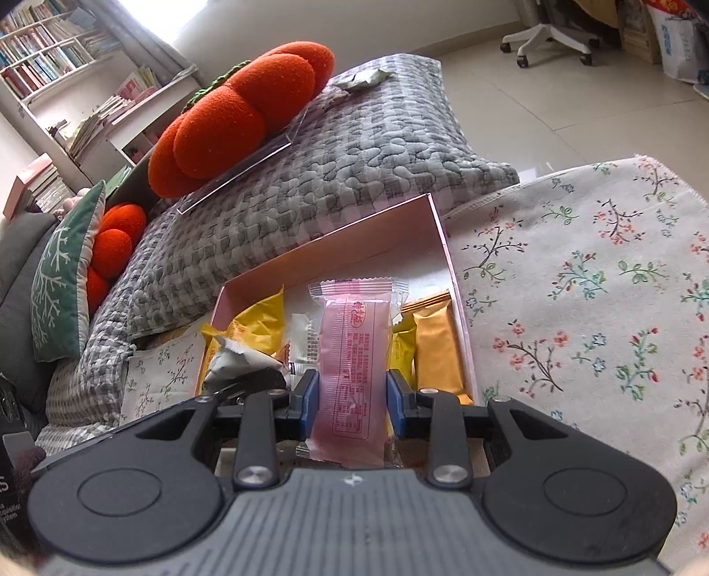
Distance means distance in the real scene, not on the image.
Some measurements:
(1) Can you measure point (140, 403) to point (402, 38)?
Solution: 217.3 cm
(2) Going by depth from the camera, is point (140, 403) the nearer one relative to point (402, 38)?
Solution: Yes
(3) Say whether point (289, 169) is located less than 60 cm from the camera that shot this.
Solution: Yes
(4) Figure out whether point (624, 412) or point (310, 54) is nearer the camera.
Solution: Point (624, 412)
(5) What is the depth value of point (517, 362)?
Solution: 20.0 cm
